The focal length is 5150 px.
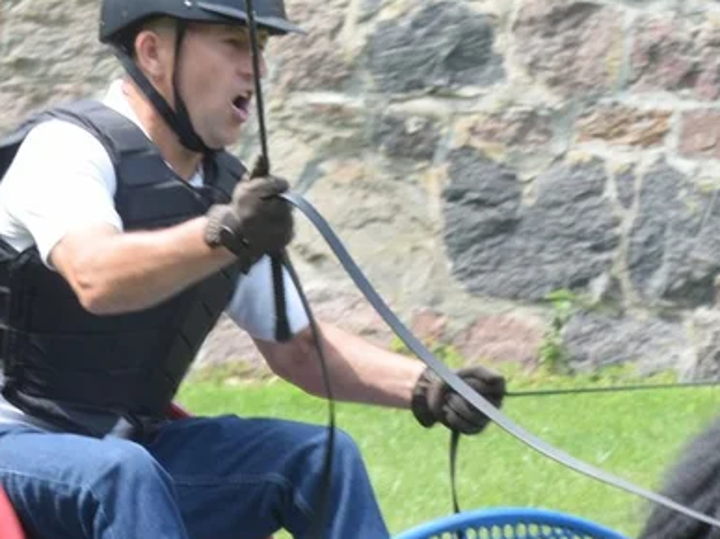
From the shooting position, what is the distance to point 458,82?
58.6 ft

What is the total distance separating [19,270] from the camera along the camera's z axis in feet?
27.9

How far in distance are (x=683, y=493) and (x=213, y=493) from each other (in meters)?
1.21

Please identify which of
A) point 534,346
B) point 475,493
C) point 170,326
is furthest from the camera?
point 534,346

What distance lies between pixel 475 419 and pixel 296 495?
0.33m

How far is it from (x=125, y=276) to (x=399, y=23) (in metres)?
10.0

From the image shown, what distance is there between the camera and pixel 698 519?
7461 millimetres

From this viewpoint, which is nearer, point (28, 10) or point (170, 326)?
point (170, 326)

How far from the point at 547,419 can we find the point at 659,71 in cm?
162

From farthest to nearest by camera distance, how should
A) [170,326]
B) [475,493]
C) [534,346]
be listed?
[534,346] > [475,493] > [170,326]

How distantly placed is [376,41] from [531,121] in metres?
0.61

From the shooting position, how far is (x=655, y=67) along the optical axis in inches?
694

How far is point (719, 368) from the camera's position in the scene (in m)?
17.6

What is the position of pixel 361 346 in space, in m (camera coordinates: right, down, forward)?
(0.00, 0.14, 9.33)

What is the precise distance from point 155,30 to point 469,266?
30.4 feet

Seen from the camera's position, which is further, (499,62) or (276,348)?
(499,62)

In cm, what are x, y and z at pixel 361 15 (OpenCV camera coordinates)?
(1, -88, 1793)

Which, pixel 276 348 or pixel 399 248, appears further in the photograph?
pixel 399 248

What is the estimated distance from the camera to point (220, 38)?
8624mm

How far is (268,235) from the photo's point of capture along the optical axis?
756 centimetres

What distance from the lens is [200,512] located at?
28.3 feet

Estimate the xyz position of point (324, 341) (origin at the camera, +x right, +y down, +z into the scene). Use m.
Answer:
(-0.06, 0.13, 9.24)

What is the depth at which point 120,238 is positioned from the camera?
8.03 meters
